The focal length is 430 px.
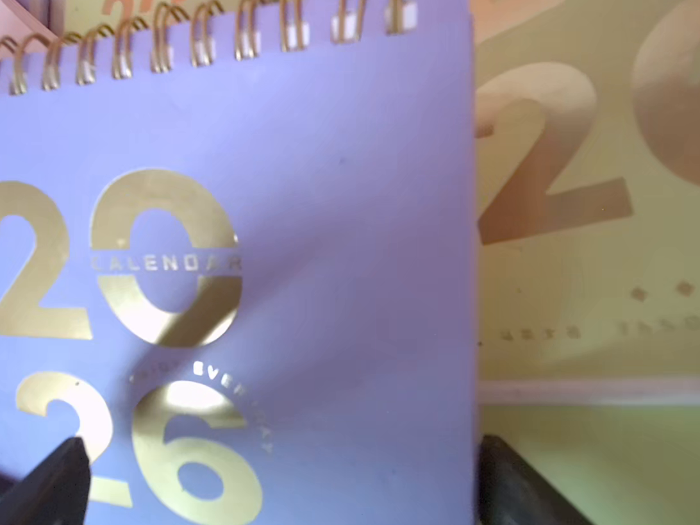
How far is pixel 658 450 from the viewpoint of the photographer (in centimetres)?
10.7

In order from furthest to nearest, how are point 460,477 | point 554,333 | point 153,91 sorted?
point 554,333
point 460,477
point 153,91

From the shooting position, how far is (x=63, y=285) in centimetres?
8.8

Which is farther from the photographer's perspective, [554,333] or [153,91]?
[554,333]

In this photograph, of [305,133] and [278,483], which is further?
[278,483]

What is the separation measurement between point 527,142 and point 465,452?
64 millimetres

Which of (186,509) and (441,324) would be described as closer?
(441,324)

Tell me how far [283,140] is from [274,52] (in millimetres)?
13

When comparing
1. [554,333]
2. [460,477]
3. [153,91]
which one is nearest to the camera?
[153,91]

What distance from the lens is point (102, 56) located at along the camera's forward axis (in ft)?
0.229

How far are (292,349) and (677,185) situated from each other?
0.264 ft

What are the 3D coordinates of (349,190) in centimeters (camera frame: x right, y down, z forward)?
(-0.1, -1.2, 7.5)

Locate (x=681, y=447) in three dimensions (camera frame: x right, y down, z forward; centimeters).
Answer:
(6.6, 3.4, 10.6)

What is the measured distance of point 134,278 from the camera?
8.5 cm

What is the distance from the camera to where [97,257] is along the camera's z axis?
8.4 centimetres

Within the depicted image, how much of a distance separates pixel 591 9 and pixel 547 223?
0.044 m

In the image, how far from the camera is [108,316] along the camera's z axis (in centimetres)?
8.9

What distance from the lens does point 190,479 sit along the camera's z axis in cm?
10.1

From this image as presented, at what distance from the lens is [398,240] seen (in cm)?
7.7

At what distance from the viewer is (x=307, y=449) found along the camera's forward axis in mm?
94

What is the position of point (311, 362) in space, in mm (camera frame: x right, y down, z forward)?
(-8, 18, 87)

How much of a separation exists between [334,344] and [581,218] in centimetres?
6.0
